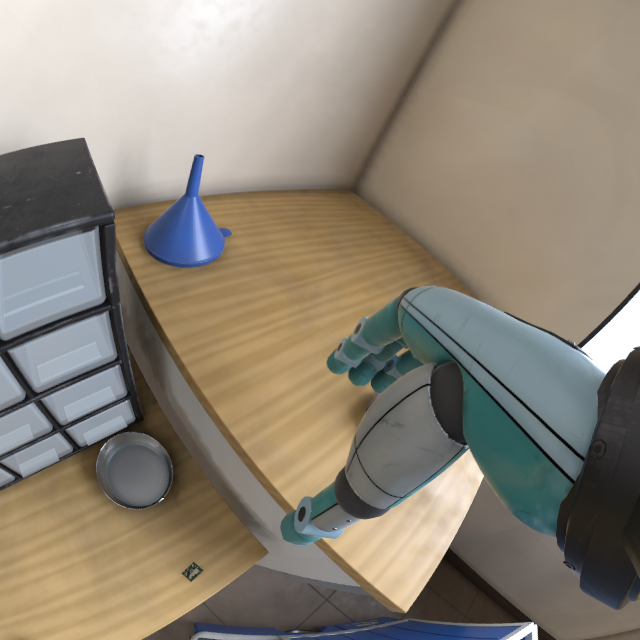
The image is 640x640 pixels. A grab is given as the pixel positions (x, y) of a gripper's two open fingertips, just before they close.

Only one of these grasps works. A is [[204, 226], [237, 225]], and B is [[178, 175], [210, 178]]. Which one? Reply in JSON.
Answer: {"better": "B", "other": "finger_hits_object"}

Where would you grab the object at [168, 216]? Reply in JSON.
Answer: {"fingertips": [[179, 178], [201, 185]]}

